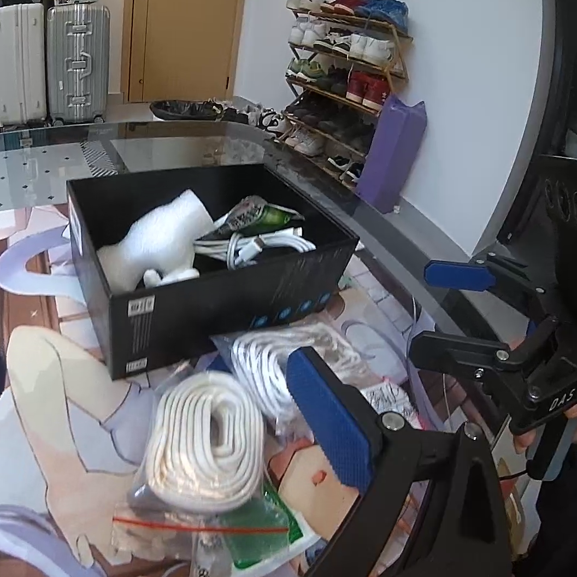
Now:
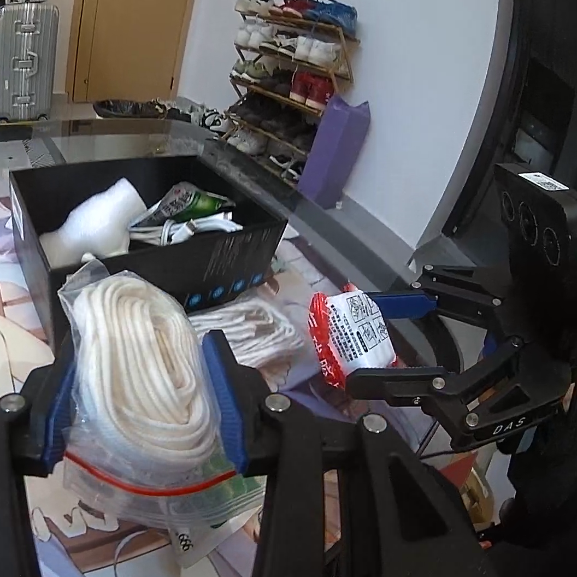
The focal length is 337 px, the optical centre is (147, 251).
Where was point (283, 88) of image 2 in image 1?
[340, 88]
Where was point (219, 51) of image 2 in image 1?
[270, 50]
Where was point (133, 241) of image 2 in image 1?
[197, 256]
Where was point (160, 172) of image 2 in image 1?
[227, 184]
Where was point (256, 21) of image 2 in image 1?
[308, 18]
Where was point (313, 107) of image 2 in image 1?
[370, 107]
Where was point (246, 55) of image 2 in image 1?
[301, 53]
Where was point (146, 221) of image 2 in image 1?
[212, 235]
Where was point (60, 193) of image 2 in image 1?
[121, 205]
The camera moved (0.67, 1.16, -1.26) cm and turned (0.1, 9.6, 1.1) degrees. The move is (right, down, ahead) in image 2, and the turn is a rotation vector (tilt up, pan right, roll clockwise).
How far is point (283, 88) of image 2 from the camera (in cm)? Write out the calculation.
Match in image 1: (340, 88)
Lens distortion: too large to triangulate
Depth ≈ 147.5 cm
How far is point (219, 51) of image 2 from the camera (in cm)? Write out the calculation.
Match in image 1: (270, 50)
Lens distortion: too large to triangulate
Depth ≈ 207.8 cm
